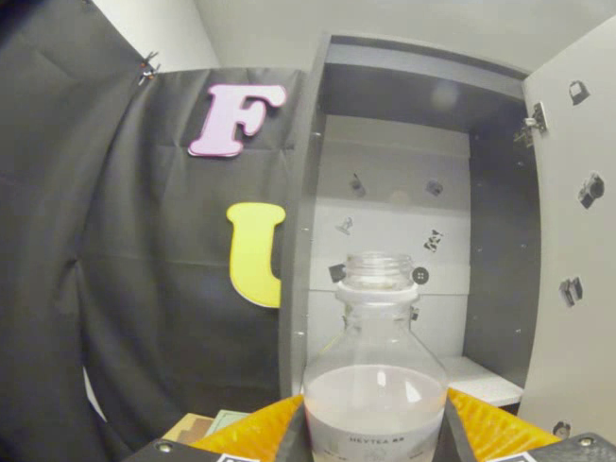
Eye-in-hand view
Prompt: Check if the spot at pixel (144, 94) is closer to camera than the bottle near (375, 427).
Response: no

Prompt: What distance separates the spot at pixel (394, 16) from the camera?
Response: around 1.394 m

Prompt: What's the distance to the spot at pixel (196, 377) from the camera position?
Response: around 0.738 m

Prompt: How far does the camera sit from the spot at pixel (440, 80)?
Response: around 0.419 m

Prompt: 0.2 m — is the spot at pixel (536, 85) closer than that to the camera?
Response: no

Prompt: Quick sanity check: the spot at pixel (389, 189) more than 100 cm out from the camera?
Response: no

